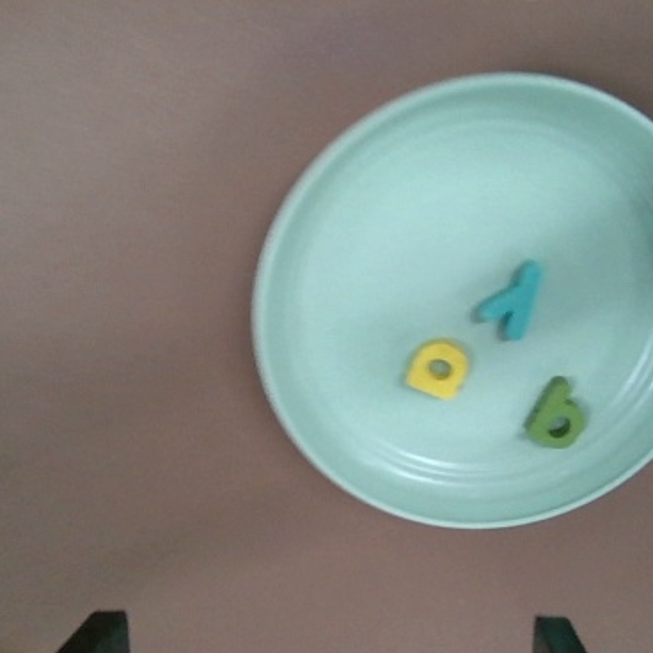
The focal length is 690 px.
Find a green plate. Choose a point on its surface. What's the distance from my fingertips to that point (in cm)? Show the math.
Where the fingertips would meet: at (337, 630), depth: about 16.4 cm
Green plate: at (478, 174), depth: about 28.1 cm
Forward = object depth - fingertip depth = 28.1 - 16.4 = 11.7 cm
Right of the fingertips: about 5.0 cm
Down from the fingertips: about -14.4 cm
Straight-line distance = sqrt(forward^2 + right^2 + down^2) = sqrt(11.7^2 + 5.0^2 + (-14.4)^2) = 19.2 cm
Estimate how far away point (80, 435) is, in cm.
33.5
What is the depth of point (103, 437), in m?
0.336
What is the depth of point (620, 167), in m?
0.276
